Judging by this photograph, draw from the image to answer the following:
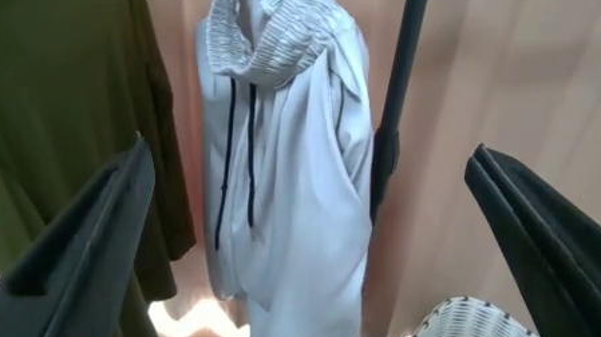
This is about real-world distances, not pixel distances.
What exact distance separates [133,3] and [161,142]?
21.3 centimetres

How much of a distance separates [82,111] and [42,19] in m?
0.116

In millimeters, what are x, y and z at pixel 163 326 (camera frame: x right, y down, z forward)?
(-361, 419, 1118)

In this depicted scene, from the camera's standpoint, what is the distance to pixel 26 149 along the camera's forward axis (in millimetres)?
488

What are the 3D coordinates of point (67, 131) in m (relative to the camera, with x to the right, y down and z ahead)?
(-0.287, -0.045, 0.521)

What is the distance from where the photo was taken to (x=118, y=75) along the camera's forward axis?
1.793 feet

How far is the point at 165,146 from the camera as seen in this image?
0.672 m

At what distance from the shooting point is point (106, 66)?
0.529 meters

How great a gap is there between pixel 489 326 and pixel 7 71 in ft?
2.873

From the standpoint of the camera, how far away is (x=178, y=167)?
2.342 feet

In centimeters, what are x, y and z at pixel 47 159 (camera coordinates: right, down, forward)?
(-30.7, -1.1, 51.0)

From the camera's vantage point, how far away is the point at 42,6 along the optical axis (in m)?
0.446

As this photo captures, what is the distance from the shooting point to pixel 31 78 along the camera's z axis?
0.466m

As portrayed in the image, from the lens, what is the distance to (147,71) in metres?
0.590

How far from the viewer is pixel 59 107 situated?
50.3 cm
